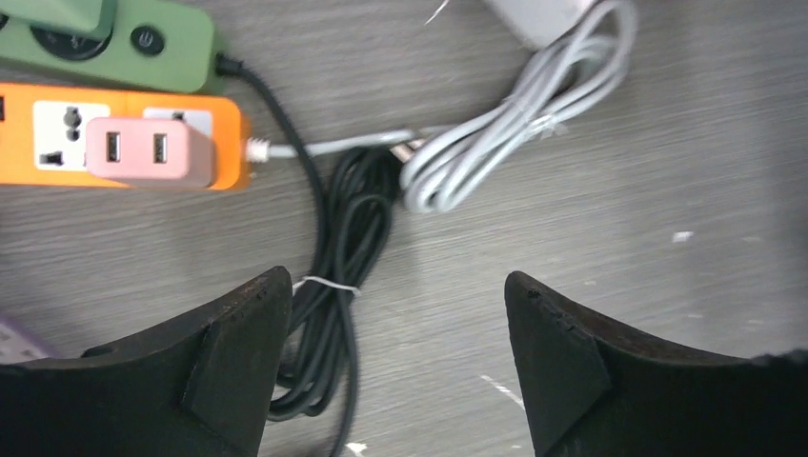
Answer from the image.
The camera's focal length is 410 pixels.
Input: Okay so which is closer to the fingers, the orange socket strip at (x=49, y=113) or the pink plug?
Output: It would be the pink plug.
Input: What's the approach distance from the fingertips to the green socket strip at (x=155, y=56)?
Output: 12 centimeters ahead.
Input: sideways offset the green socket strip at (x=155, y=56) vs gripper
Output: Looks like 12 centimeters left.
